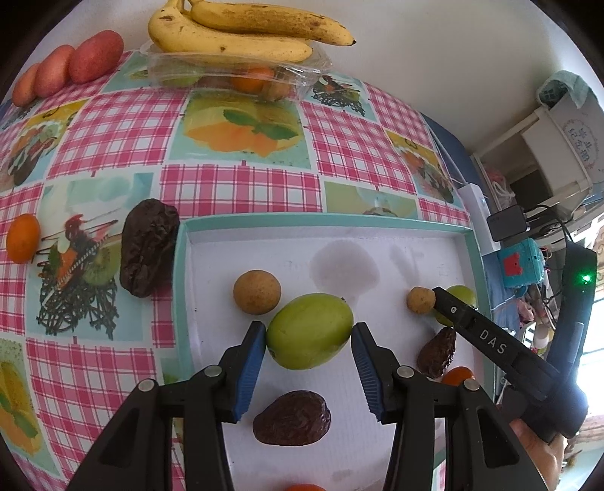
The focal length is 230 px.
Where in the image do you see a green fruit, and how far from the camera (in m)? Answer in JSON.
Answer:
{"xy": [310, 332], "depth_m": 0.109}

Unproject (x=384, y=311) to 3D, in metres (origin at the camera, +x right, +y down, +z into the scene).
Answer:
(0.062, 0.036, 0.174)

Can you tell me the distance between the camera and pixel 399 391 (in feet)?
0.220

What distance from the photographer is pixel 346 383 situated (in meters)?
0.147

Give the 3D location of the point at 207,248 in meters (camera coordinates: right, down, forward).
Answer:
(-0.060, -0.011, 0.133)

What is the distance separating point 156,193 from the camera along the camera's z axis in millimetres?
129

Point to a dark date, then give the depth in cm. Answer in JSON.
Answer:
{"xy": [147, 247], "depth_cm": 9.9}

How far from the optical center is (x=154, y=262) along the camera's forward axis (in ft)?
0.339

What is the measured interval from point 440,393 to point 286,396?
3.30 inches

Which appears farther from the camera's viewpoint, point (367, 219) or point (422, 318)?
point (422, 318)

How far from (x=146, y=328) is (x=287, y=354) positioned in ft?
0.283

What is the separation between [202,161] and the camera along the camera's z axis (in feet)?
0.475

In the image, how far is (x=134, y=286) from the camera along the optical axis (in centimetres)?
10.0

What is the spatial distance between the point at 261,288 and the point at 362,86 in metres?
0.354

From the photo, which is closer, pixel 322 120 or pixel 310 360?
pixel 310 360

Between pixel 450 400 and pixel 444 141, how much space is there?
469 millimetres

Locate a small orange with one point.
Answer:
[22, 237]

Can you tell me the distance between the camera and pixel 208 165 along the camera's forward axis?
14.6 cm

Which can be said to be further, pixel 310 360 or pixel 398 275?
pixel 398 275

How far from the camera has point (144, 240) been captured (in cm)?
9.8
